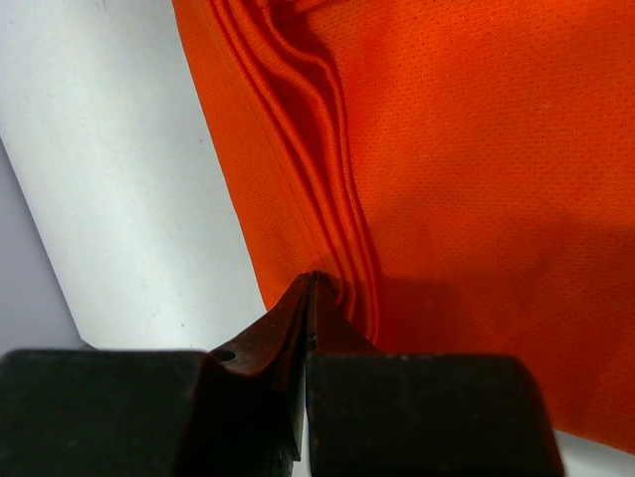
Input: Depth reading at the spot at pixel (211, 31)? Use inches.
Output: 4.9 inches
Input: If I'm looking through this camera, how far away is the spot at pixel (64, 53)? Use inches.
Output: 9.2 inches
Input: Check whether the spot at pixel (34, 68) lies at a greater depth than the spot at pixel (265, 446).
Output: yes
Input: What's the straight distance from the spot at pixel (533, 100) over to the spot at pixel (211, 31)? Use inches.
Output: 3.8 inches
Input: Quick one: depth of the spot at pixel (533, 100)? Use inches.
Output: 3.3 inches
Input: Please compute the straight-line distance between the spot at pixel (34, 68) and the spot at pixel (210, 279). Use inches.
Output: 8.2 inches
